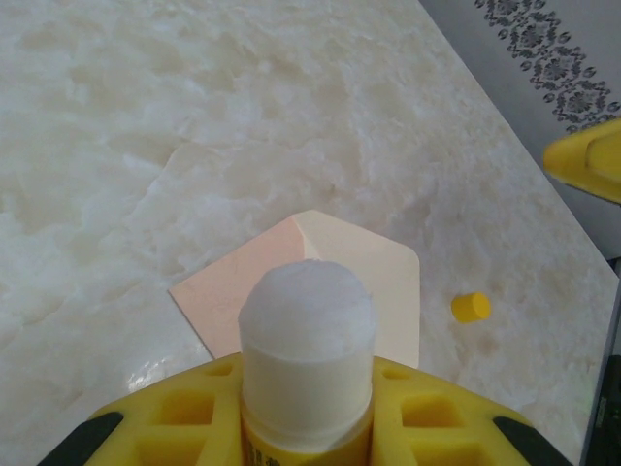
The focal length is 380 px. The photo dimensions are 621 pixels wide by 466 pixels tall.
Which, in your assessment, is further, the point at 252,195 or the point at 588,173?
the point at 252,195

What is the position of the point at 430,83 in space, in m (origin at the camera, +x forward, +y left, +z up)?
(0.493, -0.164, 0.198)

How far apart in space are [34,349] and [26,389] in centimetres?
1.9

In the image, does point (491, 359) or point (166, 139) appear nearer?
point (166, 139)

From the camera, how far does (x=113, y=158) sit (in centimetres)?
24.6

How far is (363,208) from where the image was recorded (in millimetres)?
347

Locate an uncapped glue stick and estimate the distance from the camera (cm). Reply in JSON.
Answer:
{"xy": [308, 335], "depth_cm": 5.6}

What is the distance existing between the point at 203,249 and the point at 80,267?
0.073 m

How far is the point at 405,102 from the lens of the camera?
1.463ft

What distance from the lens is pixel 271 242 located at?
283 millimetres

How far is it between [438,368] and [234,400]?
0.967ft

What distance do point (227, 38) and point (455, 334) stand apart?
337 mm

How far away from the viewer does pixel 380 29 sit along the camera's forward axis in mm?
478

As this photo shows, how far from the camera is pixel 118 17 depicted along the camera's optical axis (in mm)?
287

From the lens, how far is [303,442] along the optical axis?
0.060 metres

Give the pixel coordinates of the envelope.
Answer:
[244,285]

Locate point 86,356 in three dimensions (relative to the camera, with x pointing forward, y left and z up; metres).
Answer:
(0.201, 0.116, -0.064)

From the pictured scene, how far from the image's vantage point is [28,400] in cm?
18.3

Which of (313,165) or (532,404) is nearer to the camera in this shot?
(313,165)
